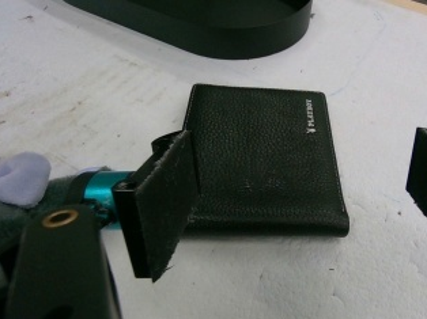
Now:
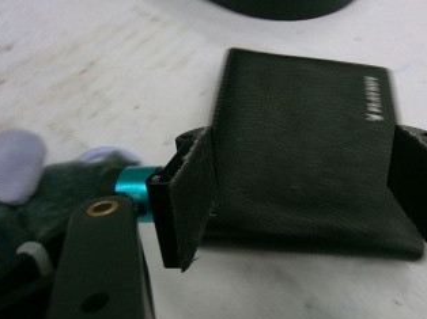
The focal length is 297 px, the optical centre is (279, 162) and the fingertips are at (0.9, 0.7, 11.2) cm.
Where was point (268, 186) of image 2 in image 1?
[226, 187]
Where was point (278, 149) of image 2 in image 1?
[233, 159]
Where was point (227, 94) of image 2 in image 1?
[193, 119]
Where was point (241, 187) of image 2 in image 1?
[205, 189]
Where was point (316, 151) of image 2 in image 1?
[263, 158]
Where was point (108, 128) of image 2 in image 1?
[95, 153]
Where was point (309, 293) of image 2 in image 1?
[262, 267]
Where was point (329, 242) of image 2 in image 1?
[275, 225]
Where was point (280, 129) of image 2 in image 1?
[235, 144]
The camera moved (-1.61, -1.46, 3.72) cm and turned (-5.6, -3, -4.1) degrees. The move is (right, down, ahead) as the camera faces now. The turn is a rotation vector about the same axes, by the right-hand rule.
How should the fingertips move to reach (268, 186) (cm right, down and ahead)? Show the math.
Match in image 1: (226, 187)
Lens distortion: small
With the camera's turn undone = (226, 187) rotated by (5.6, 3, 4.1) degrees = (241, 155)
Parallax in y = 155 - 186 = -31 px
Pixels from centre = 155 - 162 = -7 px
Depth = (focal length * move down - pixels from centre * move ahead) / parallax = (297 * (-1.46) - (-7) * 3.72) / (-31) = (-433.62 - (-26.04)) / (-31) = -407.58 / (-31) = 13.1 cm
Right of the camera = (x - centre x) * depth / focal length = (268 - 279) * 13.1 / 297 = -0.5 cm
Down from the camera = (y - centre y) * depth / focal length = (186 - 162) * 13.1 / 297 = 1.1 cm
From the fingertips = (right, down, depth) - fingertips = (-0.5, 1.1, 13.1) - (0.9, 0.7, 11.2) = (-1.4, 0.4, 1.9) cm
Between the fingers? no
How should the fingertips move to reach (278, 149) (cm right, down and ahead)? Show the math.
Match in image 1: (233, 159)
Lens distortion: small
With the camera's turn undone = (233, 159) rotated by (5.6, 3, 4.1) degrees = (250, 127)
Parallax in x = 250 - 278 = -28 px
Pixels from centre = 250 - 279 = -29 px
Depth = (focal length * move right - pixels from centre * move ahead) / parallax = (297 * (-1.61) - (-29) * 3.72) / (-28) = (-478.17 - (-107.88)) / (-28) = -370.29 / (-28) = 13.2 cm
Right of the camera = (x - centre x) * depth / focal length = (278 - 279) * 13.2 / 297 = 0.0 cm
Down from the camera = (y - centre y) * depth / focal length = (149 - 162) * 13.2 / 297 = -0.6 cm
From the fingertips = (right, down, depth) - fingertips = (0.0, -0.6, 13.2) - (0.9, 0.7, 11.2) = (-0.9, -1.3, 2.0) cm
Between the fingers? no
